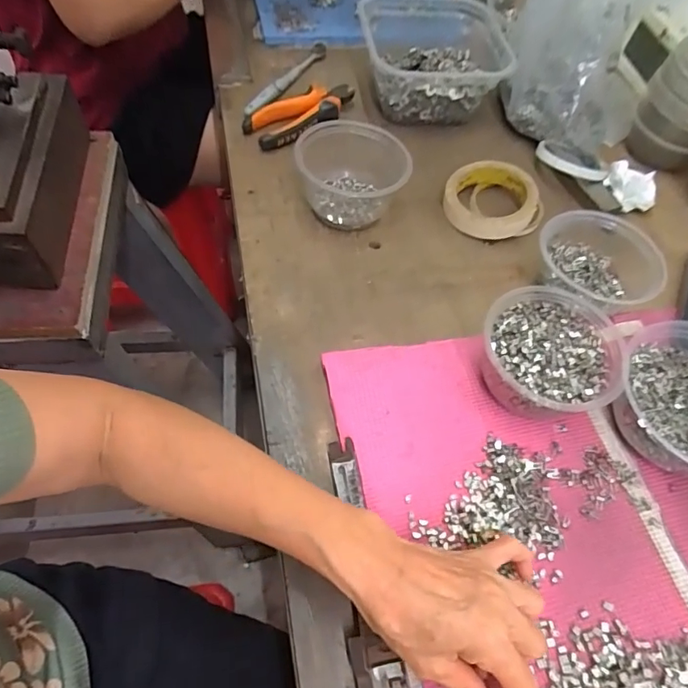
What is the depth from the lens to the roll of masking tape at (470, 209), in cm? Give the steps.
Opposite edges: (442, 204), (542, 204)
True size across the view ≈ 11.2 cm
Apparent size = 542 - 442 = 100 px
Focal length ≈ 500 px
Depth = focal length · true size / apparent size = 500 · 11.2 / 100 = 56.0 cm
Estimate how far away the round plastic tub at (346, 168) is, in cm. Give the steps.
Opposite edges: (296, 171), (412, 171)
True size across the view ≈ 12.2 cm
Apparent size = 412 - 296 = 116 px
Depth = focal length · true size / apparent size = 500 · 12.2 / 116 = 52.6 cm
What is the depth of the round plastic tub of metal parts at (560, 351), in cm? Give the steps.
Opposite edges: (482, 354), (623, 354)
True size across the view ≈ 12.2 cm
Apparent size = 623 - 482 = 141 px
Depth = focal length · true size / apparent size = 500 · 12.2 / 141 = 43.3 cm
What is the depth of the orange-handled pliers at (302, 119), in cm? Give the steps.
Opposite edges: (246, 134), (346, 85)
True size across the view ≈ 13.4 cm
Apparent size = √((346 - 246)² + (134 - 85)²) = 111 px
Depth = focal length · true size / apparent size = 500 · 13.4 / 111 = 60.4 cm
